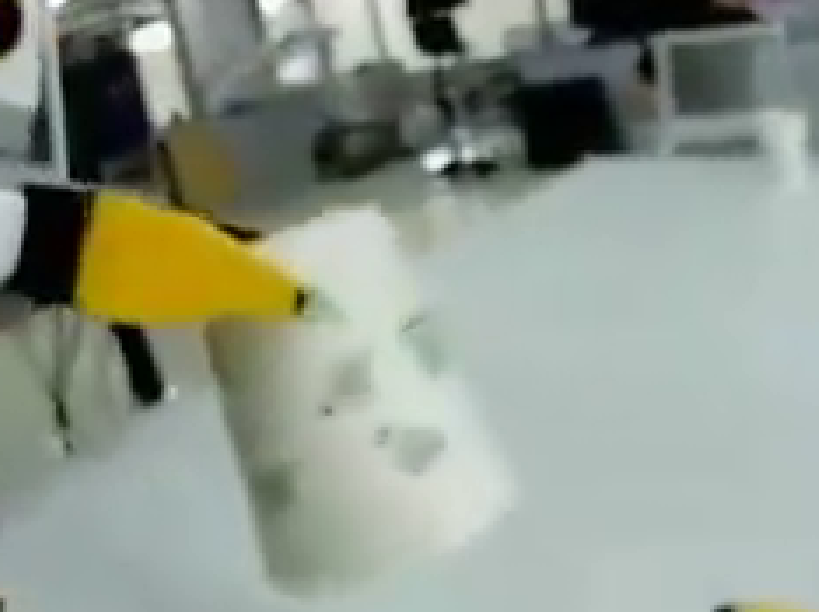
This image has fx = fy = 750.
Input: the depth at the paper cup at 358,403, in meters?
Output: 0.17 meters
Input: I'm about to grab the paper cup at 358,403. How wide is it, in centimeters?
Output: 6 centimeters
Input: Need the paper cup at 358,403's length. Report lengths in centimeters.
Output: 8 centimeters
